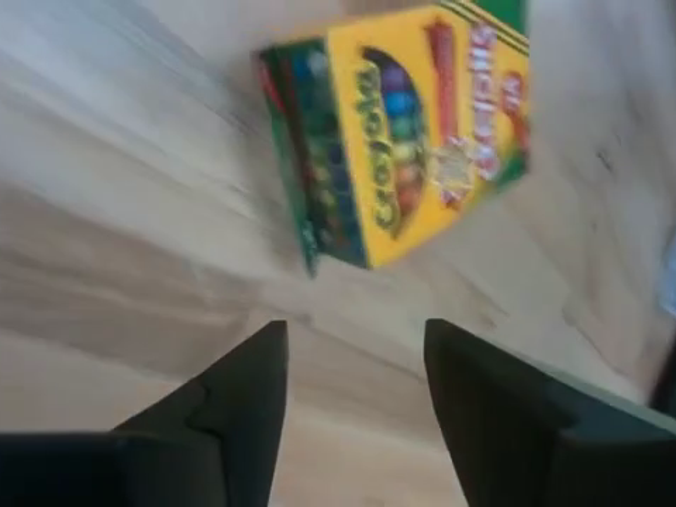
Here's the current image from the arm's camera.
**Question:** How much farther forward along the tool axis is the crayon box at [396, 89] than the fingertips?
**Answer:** 5.9 cm

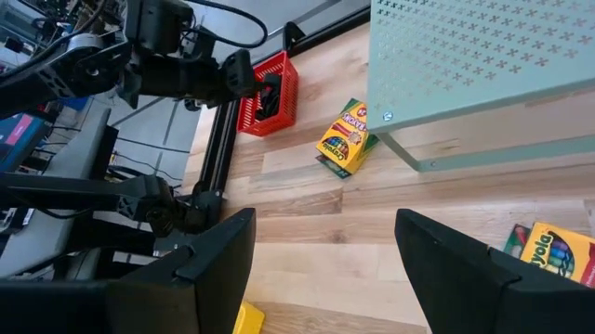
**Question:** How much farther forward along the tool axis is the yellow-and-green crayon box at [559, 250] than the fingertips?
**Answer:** 12.0 cm

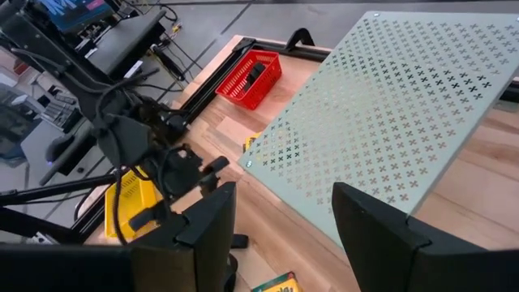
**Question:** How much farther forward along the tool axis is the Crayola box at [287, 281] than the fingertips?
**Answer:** 17.7 cm

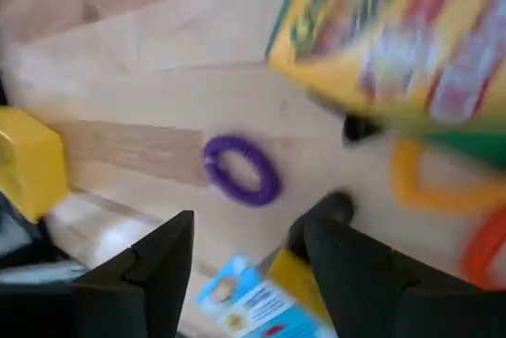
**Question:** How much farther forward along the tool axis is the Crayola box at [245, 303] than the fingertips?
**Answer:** 4.5 cm

